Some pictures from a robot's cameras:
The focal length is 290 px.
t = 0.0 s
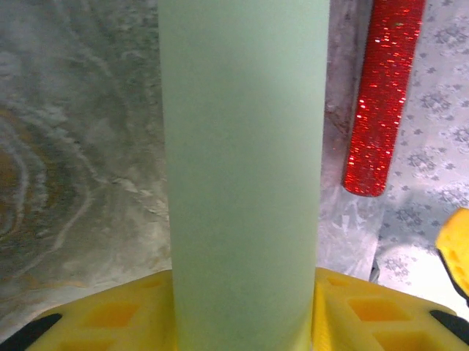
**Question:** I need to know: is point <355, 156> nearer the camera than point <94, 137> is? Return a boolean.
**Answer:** False

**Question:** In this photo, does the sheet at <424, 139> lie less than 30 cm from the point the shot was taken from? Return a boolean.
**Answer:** False

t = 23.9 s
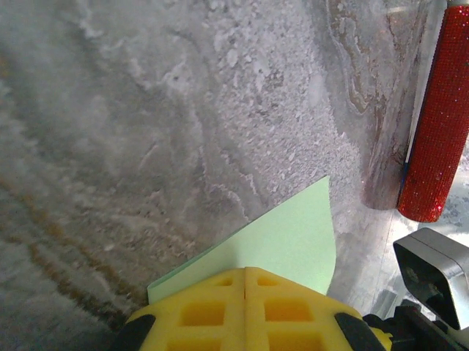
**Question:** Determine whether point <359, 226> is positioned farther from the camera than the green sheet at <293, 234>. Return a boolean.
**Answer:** True

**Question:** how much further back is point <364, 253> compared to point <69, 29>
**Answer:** 19.4 cm

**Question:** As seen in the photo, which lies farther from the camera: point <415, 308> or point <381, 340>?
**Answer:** Point <415, 308>

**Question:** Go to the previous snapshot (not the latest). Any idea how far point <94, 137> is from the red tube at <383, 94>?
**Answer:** 22.9 cm

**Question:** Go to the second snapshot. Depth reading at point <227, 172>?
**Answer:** 8.0 cm

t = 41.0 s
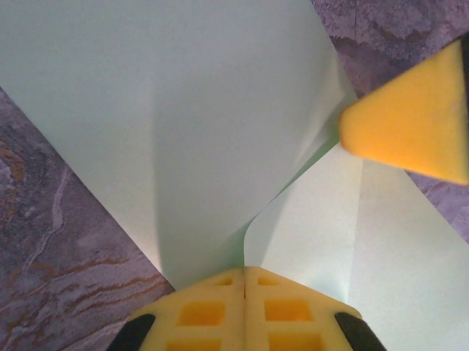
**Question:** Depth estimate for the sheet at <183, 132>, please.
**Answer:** 8.6 cm

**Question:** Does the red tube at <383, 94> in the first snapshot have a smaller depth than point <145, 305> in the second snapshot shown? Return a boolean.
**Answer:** False

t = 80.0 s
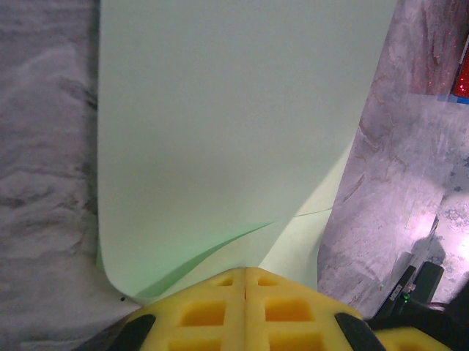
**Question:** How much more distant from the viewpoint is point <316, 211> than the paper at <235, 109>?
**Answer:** 5.4 cm

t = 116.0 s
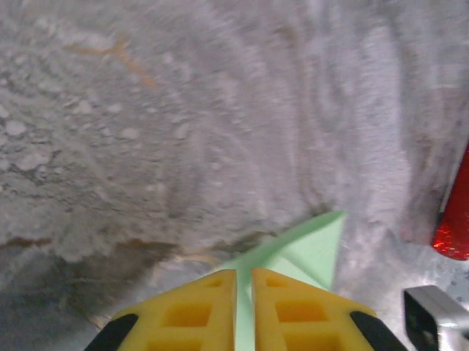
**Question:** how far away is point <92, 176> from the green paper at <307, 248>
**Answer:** 10.5 cm

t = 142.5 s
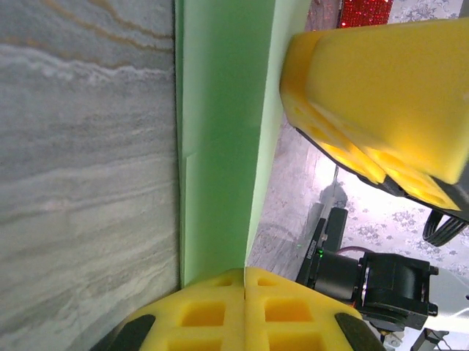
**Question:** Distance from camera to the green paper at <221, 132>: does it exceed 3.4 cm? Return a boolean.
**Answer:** True

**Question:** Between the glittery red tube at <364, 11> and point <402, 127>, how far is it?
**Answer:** 21.3 cm

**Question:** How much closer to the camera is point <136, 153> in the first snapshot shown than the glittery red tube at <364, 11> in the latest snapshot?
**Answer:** 12.2 cm

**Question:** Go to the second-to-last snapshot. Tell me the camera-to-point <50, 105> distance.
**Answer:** 6.4 cm

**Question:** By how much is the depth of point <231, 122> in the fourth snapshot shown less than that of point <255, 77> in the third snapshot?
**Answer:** 2.6 cm

